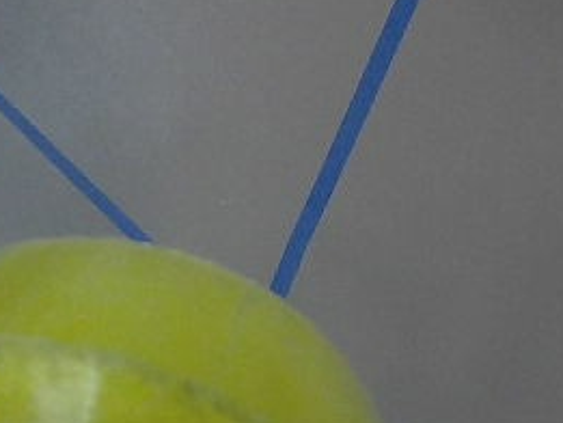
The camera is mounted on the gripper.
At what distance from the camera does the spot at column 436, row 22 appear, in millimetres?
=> I'd say 380 mm.
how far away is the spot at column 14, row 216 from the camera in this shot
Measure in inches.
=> Looks like 23.3 in.
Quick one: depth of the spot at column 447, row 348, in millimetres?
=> It's about 412 mm away.
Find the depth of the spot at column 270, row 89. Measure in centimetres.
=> 44.3 cm, roughly.
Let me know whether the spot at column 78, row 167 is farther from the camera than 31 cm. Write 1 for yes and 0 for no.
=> 1
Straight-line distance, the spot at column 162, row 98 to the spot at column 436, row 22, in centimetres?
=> Straight line: 16.2 cm.
